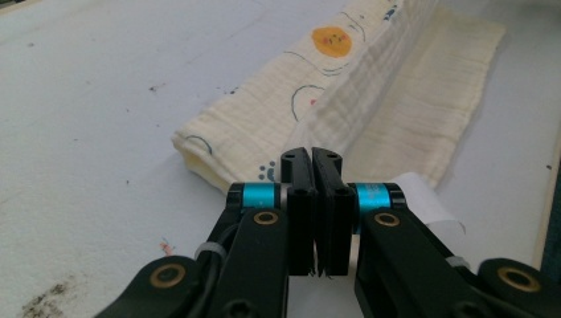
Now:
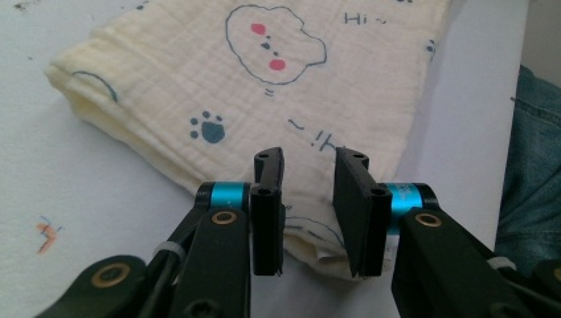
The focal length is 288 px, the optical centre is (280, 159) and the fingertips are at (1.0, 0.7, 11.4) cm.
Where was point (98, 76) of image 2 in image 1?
[201, 138]
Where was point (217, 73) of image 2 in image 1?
[283, 135]
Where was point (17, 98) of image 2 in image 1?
[147, 153]
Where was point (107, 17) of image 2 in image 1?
[208, 95]
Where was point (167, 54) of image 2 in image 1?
[248, 122]
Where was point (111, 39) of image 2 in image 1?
[212, 114]
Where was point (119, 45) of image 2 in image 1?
[217, 118]
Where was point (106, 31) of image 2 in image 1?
[210, 109]
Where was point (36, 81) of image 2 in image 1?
[158, 140]
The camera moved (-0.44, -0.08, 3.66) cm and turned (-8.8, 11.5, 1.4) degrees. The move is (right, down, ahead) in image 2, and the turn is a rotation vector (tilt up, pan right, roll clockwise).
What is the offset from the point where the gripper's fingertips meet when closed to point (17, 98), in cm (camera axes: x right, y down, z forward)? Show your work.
In image 1: (147, 153)
Lens distortion: small
Corrected for the turn = (147, 153) rotated by (8.8, -11.5, -1.4) degrees = (65, 109)
Disparity in x = 65 - 17 = 48 px
Pixels from centre = 65 - 280 = -215 px
Depth = (focal length × move right - pixels from centre × move ahead) / disparity = (288 × (-0.44) - (-215) × 3.66) / 48 = (-126.72 - (-786.9)) / 48 = 660.18 / 48 = 13.8 cm
Right of the camera = (x - centre x) × depth / focal length = (17 - 280) × 13.8 / 288 = -12.6 cm
Down from the camera = (y - centre y) × depth / focal length = (98 - 159) × 13.8 / 288 = -2.9 cm
Offset = (right, down, depth) - fingertips = (-12.6, -2.9, 13.8) - (1.0, 0.7, 11.4) = (-13.6, -3.6, 2.4) cm
Would closing now pinch that exact spot? no
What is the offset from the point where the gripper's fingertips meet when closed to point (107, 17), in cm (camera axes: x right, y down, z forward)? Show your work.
In image 1: (208, 95)
Lens distortion: small
Corrected for the turn = (208, 95) rotated by (8.8, -11.5, -1.4) degrees = (134, 42)
Disparity in x = 134 - 107 = 27 px
Pixels from centre = 134 - 280 = -146 px
Depth = (focal length × move right - pixels from centre × move ahead) / disparity = (288 × (-0.44) - (-146) × 3.66) / 27 = (-126.72 - (-534.36)) / 27 = 407.64 / 27 = 15.1 cm
Right of the camera = (x - centre x) × depth / focal length = (107 - 280) × 15.1 / 288 = -9.1 cm
Down from the camera = (y - centre y) × depth / focal length = (17 - 159) × 15.1 / 288 = -7.4 cm
Offset = (right, down, depth) - fingertips = (-9.1, -7.4, 15.1) - (1.0, 0.7, 11.4) = (-10.1, -8.1, 3.7) cm
Would closing now pinch that exact spot? no
